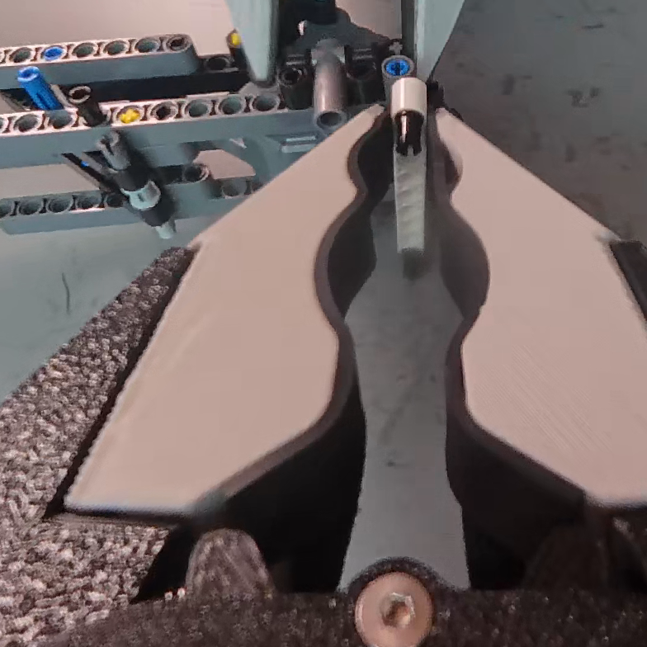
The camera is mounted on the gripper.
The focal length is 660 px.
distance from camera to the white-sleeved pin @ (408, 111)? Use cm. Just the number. 12.9
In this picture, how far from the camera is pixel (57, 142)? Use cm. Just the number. 16.4
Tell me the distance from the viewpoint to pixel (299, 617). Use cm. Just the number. 5.8
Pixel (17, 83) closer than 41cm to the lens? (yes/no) Yes
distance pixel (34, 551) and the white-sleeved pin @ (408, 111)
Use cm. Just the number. 9.7
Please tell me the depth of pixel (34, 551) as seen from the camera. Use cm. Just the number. 7.0
